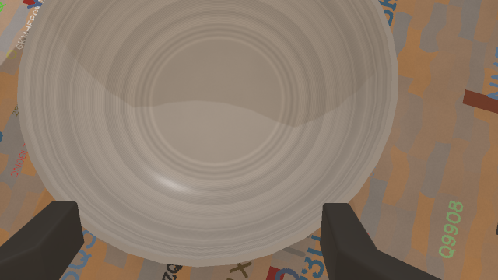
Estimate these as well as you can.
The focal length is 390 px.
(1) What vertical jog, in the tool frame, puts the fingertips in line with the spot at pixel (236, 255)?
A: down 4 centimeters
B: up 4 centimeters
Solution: A: down 4 centimeters
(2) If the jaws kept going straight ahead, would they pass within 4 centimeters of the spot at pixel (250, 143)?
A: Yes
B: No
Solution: A: Yes
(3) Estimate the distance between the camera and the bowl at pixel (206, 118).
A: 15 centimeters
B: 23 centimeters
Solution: B: 23 centimeters
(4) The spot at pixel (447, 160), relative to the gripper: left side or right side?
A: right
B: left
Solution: A: right
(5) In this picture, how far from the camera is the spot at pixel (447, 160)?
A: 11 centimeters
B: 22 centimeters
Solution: B: 22 centimeters
